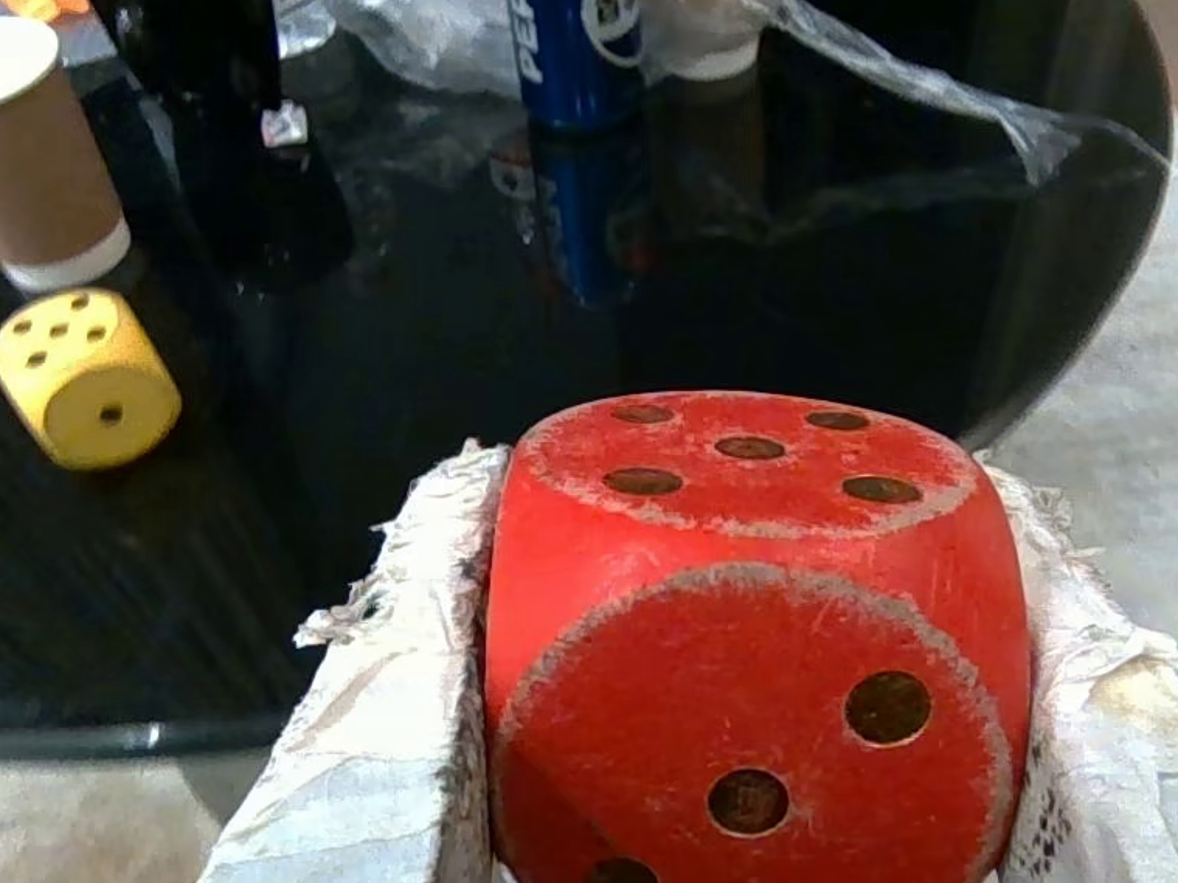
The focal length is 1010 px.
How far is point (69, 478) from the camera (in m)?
0.393
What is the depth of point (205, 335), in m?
0.442
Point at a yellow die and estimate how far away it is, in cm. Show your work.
Location: (78, 368)
Opposite edges: (38, 299), (131, 459)
Size in the image = √((131 − 38)² + (459 − 299)²) = 185 px
True size ≈ 6.8 cm
Depth = focal length × true size ÷ size in the image = 1010 × 6.8 ÷ 185 = 37.1 cm
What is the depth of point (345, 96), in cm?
55.7
